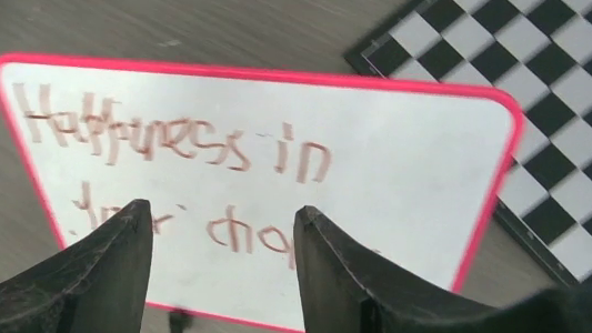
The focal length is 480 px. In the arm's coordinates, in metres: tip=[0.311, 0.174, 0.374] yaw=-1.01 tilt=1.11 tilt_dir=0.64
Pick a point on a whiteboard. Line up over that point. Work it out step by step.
Whiteboard: at (239, 145)
Where the gripper would land: (277, 242)
Error right in the image ≈ -0.019 m
Error up in the image ≈ 0.062 m
Image right, in the arm's axes = (cos(yaw), sin(yaw)) = (cos(-1.01), sin(-1.01)) = (0.532, -0.847)
Image up, in the arm's axes = (-sin(yaw), cos(yaw)) = (0.847, 0.532)
Move = error right * image right + error up * image up = -0.019 * (0.532, -0.847) + 0.062 * (0.847, 0.532) = (0.042, 0.049) m
Goal = tip + move = (0.311, 0.174) + (0.042, 0.049) = (0.353, 0.223) m
Length of the move = sqrt(0.042^2 + 0.049^2) = 0.065 m
Lined up to begin with (within 0.02 m)? 0.065 >= 0.02, so no
